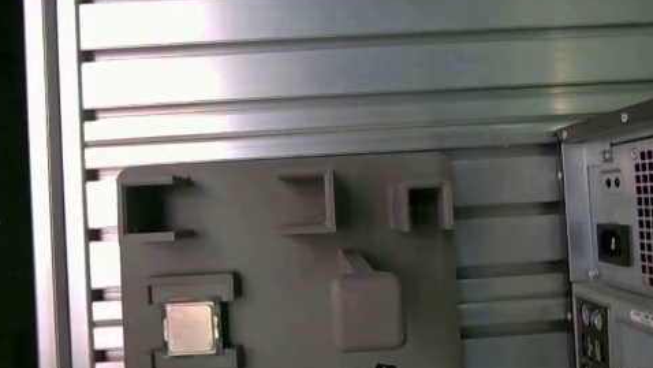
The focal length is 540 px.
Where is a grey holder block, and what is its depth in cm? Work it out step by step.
Pixel: (365, 296)
Opposite edges: (331, 302), (402, 298)
Size in pixels = sqrt((402 - 331)^2 + (302 - 298)^2) = 71 px
Physical size: about 2.8 cm
Depth = focal length * physical size / size in pixels = 540 * 2.8 / 71 = 21.3 cm
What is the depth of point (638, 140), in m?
0.296
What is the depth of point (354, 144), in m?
0.366
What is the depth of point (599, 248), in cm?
33.9
